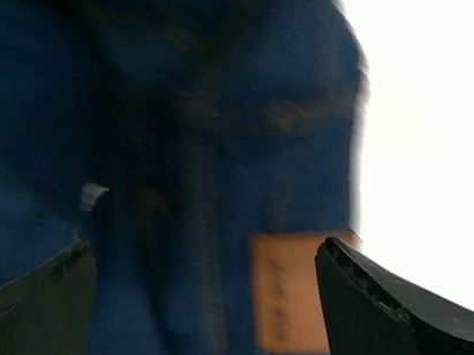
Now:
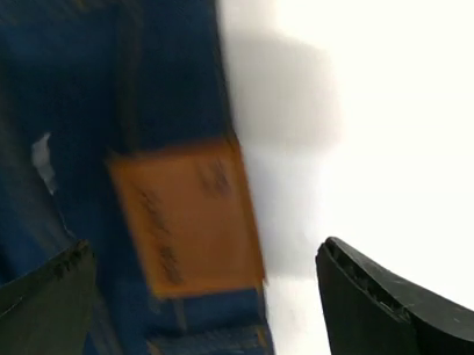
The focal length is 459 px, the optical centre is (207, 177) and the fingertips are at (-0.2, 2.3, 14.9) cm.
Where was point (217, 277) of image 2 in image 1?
[316, 340]
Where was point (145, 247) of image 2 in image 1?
[264, 308]
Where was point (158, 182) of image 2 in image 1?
[286, 256]
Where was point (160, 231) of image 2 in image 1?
[280, 296]
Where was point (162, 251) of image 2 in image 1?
[277, 312]
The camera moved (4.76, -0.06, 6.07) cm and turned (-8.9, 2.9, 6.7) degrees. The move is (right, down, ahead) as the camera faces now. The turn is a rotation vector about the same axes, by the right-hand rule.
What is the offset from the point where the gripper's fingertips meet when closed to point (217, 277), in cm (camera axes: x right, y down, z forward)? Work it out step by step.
Match in image 1: (316, 340)
Lens distortion: small
Without the rotation = (316, 340) rotated by (8.9, -2.9, -6.7) degrees = (301, 251)
Disparity in x = 301 − 217 = 84 px
Pixels from centre = 301 − 207 = 94 px
Depth = (focal length × move right − pixels from centre × move ahead) ÷ disparity = (459 × 4.76 − 94 × 6.07) ÷ 84 = (2184.84 − 570.58) ÷ 84 = 1614.26 ÷ 84 = 19.2 cm
Right of the camera = (x − centre x) × depth ÷ focal length = (217 − 207) × 19.2 ÷ 459 = 0.4 cm
Down from the camera = (y − centre y) × depth ÷ focal length = (277 − 177) × 19.2 ÷ 459 = 4.2 cm
From the fingertips = (right, down, depth) − fingertips = (0.4, 4.2, 19.2) − (-0.2, 2.3, 14.9) = (0.6, 1.9, 4.3) cm
If I closed now, would that point be between the fingertips? no
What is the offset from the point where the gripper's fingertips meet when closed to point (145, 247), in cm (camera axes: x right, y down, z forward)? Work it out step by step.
Match in image 1: (264, 308)
Lens distortion: small
Without the rotation = (264, 308) rotated by (8.9, -2.9, -6.7) degrees = (249, 227)
Disparity in x = 249 − 145 = 104 px
Pixels from centre = 249 − 207 = 42 px
Depth = (focal length × move right − pixels from centre × move ahead) ÷ disparity = (459 × 4.76 − 42 × 6.07) ÷ 104 = (2184.84 − 254.94) ÷ 104 = 1929.9 ÷ 104 = 18.6 cm
Right of the camera = (x − centre x) × depth ÷ focal length = (145 − 207) × 18.6 ÷ 459 = -2.5 cm
Down from the camera = (y − centre y) × depth ÷ focal length = (247 − 177) × 18.6 ÷ 459 = 2.8 cm
From the fingertips = (right, down, depth) − fingertips = (-2.5, 2.8, 18.6) − (-0.2, 2.3, 14.9) = (-2.3, 0.5, 3.7) cm
If I closed now, would that point be between the fingertips? no
